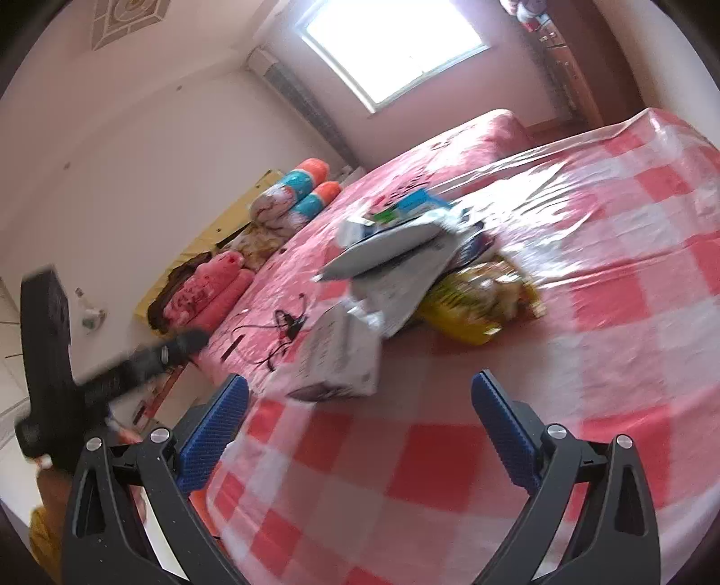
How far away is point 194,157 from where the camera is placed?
199.7 cm

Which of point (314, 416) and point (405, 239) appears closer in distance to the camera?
point (405, 239)

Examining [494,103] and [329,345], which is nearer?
[329,345]

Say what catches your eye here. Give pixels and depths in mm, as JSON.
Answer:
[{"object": "yellow wrapper", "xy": [477, 302], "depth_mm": 159}, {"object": "grey pouch", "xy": [387, 245], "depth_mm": 212}, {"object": "blue-green carton", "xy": [410, 205], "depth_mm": 266}]

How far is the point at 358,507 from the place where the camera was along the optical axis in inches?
5.84

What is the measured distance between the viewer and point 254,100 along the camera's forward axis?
236.5cm

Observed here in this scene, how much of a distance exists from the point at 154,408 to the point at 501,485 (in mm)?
2098

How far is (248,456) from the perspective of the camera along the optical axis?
26.4 centimetres

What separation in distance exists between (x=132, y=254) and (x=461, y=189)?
235.4cm

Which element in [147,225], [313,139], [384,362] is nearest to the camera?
[384,362]

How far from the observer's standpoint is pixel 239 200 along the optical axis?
2.25 meters

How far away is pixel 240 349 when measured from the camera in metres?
0.90

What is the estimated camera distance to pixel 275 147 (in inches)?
99.79

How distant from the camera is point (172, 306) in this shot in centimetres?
138.0

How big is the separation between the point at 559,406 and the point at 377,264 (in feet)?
0.55

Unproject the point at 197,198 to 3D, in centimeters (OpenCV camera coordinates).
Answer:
(-146.0, -88.5, 202.1)

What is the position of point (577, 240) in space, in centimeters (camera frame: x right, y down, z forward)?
(17.7, -4.8, 17.4)

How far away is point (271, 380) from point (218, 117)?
9.833ft
